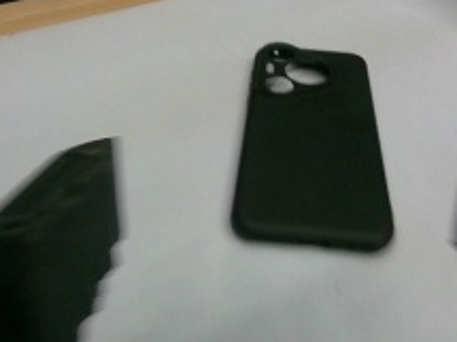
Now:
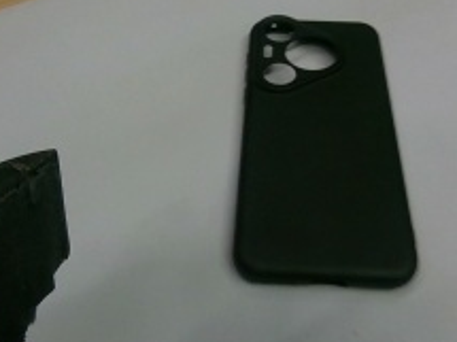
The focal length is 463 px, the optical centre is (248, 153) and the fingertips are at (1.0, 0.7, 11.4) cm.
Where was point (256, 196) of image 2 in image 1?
[254, 173]
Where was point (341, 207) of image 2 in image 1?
[328, 184]
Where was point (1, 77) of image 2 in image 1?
[35, 77]
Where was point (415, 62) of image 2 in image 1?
[397, 87]
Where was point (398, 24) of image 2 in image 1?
[384, 58]
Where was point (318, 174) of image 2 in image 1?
[310, 159]
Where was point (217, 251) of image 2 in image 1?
[218, 218]
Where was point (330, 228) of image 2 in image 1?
[318, 200]
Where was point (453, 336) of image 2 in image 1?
[424, 292]
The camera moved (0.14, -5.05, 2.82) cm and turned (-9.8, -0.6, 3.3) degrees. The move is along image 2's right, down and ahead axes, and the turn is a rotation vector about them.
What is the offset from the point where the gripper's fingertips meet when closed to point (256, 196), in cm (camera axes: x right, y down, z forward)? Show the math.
Match in image 1: (254, 173)
Lens distortion: small
Corrected for the turn = (254, 173) rotated by (9.8, 0.6, -3.3) degrees = (258, 93)
Parallax in y = 93 - 196 = -103 px
Pixels from centre = 93 - 153 = -60 px
Depth = (focal length × move down - pixels from centre × move ahead) / parallax = (463 × (-5.05) - (-60) × 2.82) / (-103) = (-2338.15 - (-169.2)) / (-103) = -2168.95 / (-103) = 21.1 cm
Right of the camera = (x - centre x) × depth / focal length = (256 - 248) × 21.1 / 463 = 0.4 cm
Down from the camera = (y - centre y) × depth / focal length = (196 - 153) × 21.1 / 463 = 2.0 cm
From the fingertips = (right, down, depth) - fingertips = (0.4, 2.0, 21.1) - (1.0, 0.7, 11.4) = (-0.6, 1.3, 9.7) cm
Is that point where the fingertips would close? no
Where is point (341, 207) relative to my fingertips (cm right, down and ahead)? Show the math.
Match in image 1: (328, 184)
Lens distortion: small
Corrected for the turn = (328, 184) rotated by (9.8, 0.6, -3.3) degrees = (333, 100)
Parallax in y = 100 - 207 = -107 px
Pixels from centre = 100 - 153 = -53 px
Depth = (focal length × move down - pixels from centre × move ahead) / parallax = (463 × (-5.05) - (-53) × 2.82) / (-107) = (-2338.15 - (-149.46)) / (-107) = -2188.69 / (-107) = 20.5 cm
Right of the camera = (x - centre x) × depth / focal length = (341 - 248) × 20.5 / 463 = 4.1 cm
Down from the camera = (y - centre y) × depth / focal length = (207 - 153) × 20.5 / 463 = 2.4 cm
From the fingertips = (right, down, depth) - fingertips = (4.1, 2.4, 20.5) - (1.0, 0.7, 11.4) = (3.1, 1.7, 9.1) cm
Is that point where the fingertips would close? no
